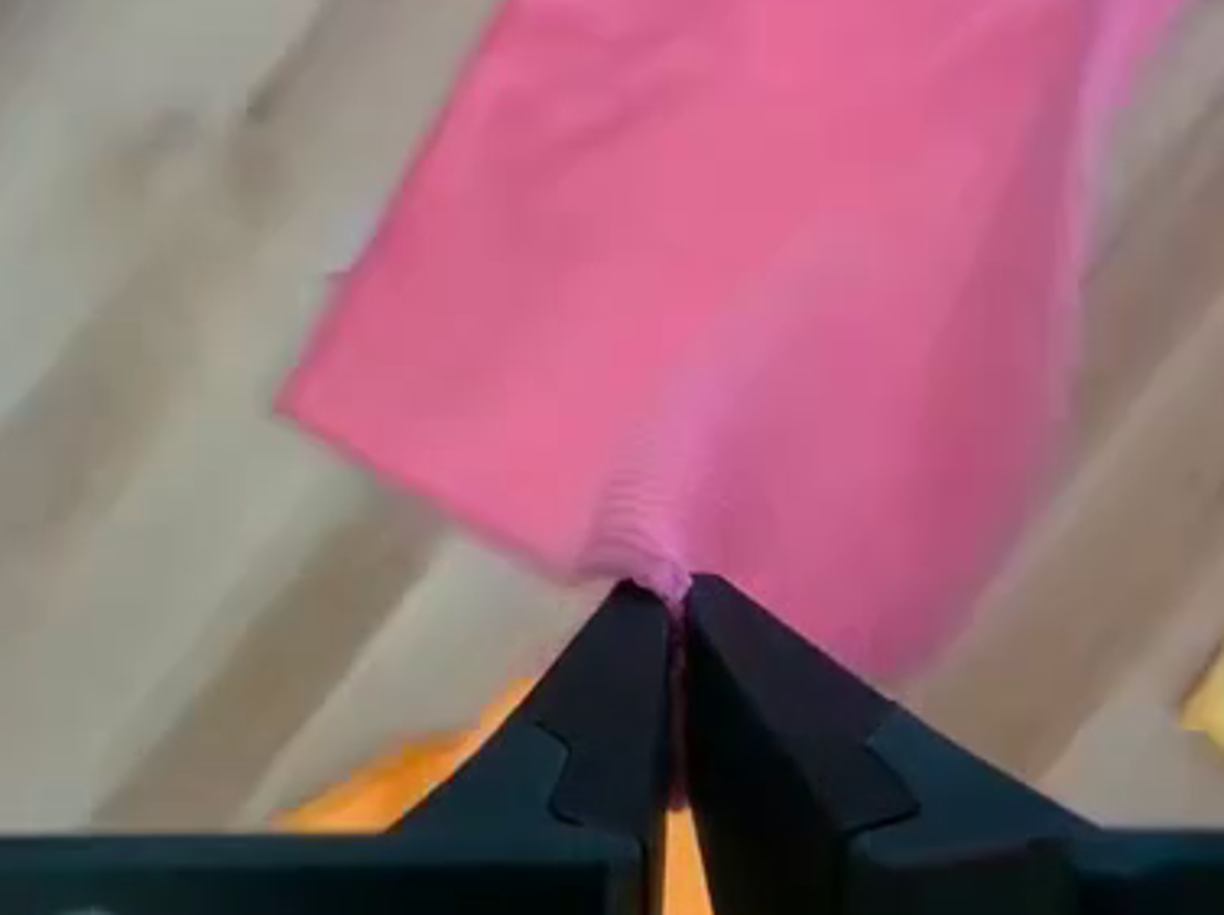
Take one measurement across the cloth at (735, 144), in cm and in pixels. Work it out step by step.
Physical span ≈ 18.5 cm
Endpoints: (484, 48), (1075, 274)
Span in the image = √((1075 − 484)² + (274 − 48)²) = 633 px
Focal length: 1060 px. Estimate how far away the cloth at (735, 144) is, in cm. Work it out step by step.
Distance from the camera = focal length × physical span / span in the image = 1060 × 18.5 / 633 = 31.0 cm
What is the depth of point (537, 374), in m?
0.307
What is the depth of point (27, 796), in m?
0.315
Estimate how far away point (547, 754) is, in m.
0.068
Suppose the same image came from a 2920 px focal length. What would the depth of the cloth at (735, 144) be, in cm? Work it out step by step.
Distance from the camera = focal length × physical span / span in the image = 2920 × 18.5 / 633 = 85.3 cm
